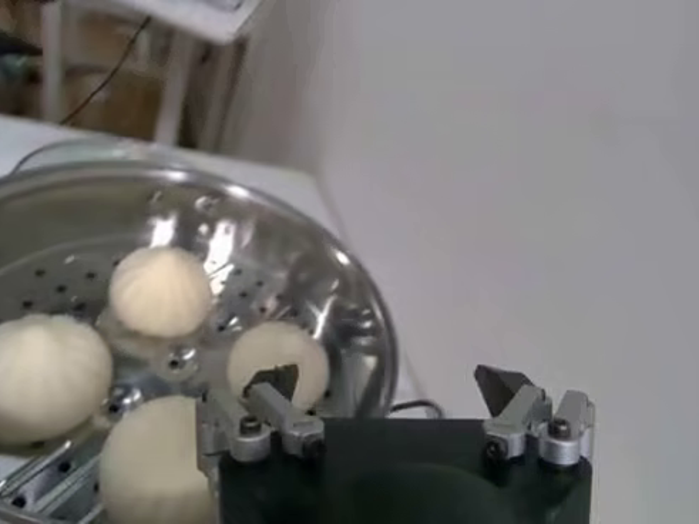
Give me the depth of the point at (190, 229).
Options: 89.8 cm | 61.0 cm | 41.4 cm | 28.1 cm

41.4 cm

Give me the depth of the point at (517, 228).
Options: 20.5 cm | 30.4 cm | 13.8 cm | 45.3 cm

45.3 cm

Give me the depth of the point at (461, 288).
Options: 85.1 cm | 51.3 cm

51.3 cm

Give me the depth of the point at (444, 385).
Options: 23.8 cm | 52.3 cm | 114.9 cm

52.3 cm

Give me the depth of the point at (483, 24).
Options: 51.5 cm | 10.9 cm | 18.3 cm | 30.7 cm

51.5 cm

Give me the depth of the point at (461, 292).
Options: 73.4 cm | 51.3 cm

51.3 cm

